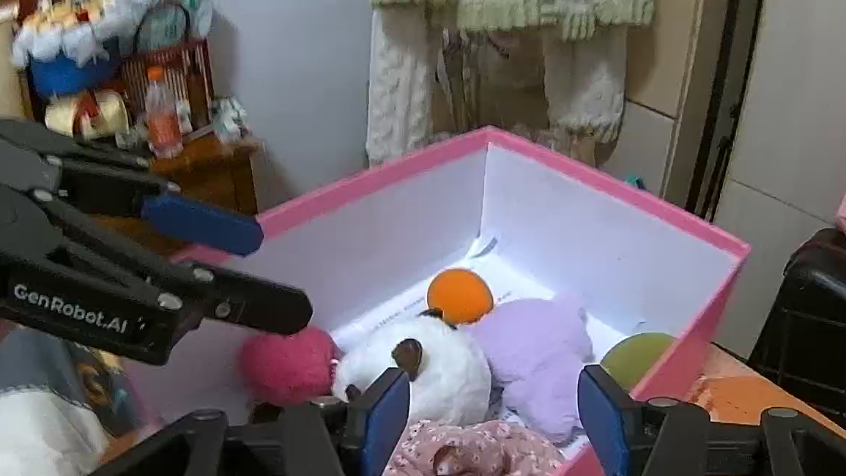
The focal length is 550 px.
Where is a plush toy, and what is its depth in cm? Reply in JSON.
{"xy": [445, 362], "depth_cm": 25.9}
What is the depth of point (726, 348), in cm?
111.6
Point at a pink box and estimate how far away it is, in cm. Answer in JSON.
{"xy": [494, 203], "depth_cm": 41.6}
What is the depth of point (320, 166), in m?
1.537
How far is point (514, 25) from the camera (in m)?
0.852
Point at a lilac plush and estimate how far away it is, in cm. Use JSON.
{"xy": [535, 343], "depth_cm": 32.0}
